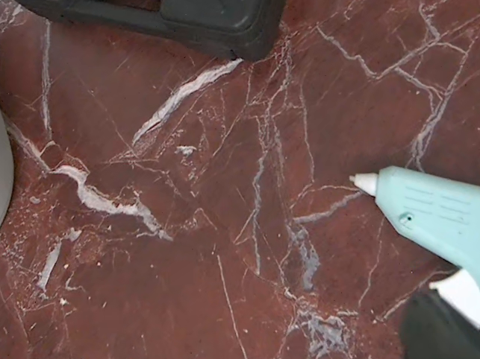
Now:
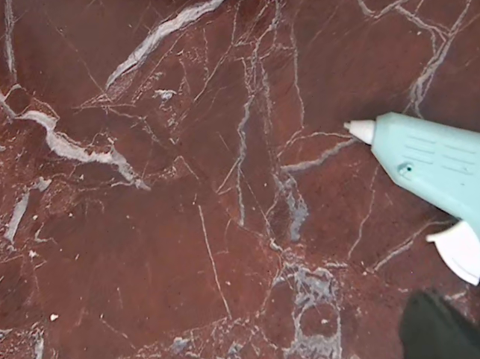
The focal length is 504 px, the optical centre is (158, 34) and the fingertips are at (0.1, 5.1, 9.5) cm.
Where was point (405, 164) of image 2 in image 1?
[406, 214]
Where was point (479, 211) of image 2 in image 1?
[476, 259]
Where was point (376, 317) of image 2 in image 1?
out of view
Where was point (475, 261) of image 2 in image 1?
[477, 307]
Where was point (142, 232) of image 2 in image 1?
[165, 281]
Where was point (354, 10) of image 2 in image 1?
[358, 71]
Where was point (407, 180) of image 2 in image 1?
[408, 229]
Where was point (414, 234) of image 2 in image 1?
[419, 283]
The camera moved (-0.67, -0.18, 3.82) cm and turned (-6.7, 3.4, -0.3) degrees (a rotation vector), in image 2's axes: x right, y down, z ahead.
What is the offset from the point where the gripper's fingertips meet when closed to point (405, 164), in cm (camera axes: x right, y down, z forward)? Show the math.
Same point in image 1: (406, 214)
Lens distortion: small
Without the rotation = (406, 214) rotated by (6.7, -3.4, 0.3) degrees = (362, 147)
Parallax in x = 362 - 405 = -43 px
Pixels from centre = 362 - 158 = 204 px
Depth = (focal length × move right - pixels from centre × move ahead) / parallax = (504 × (-0.67) - 204 × 3.82) / (-43) = (-337.68 - 779.28) / (-43) = -1116.96 / (-43) = 26.0 cm
Right of the camera ≈ 12.8 cm
Down from the camera ≈ 6.3 cm
From the fingertips = (right, down, depth) - fingertips = (12.8, 6.3, 26.0) - (0.1, 5.1, 9.5) = (12.7, 1.2, 16.5) cm
Is that point where the fingertips would close? no
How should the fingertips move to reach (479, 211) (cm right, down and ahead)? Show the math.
Same point in image 1: (476, 259)
Lens distortion: small
Without the rotation = (476, 259) rotated by (6.7, -3.4, 0.3) degrees = (422, 187)
Parallax in x = 422 - 479 = -57 px
Pixels from centre = 422 - 158 = 264 px
Depth = (focal length × move right - pixels from centre × move ahead) / parallax = (504 × (-0.67) - 264 × 3.82) / (-57) = (-337.68 - 1008.48) / (-57) = -1346.16 / (-57) = 23.6 cm
Right of the camera ≈ 15.0 cm
Down from the camera ≈ 7.8 cm
From the fingertips = (right, down, depth) - fingertips = (15.0, 7.8, 23.6) - (0.1, 5.1, 9.5) = (14.9, 2.7, 14.1) cm
Is that point where the fingertips would close? no
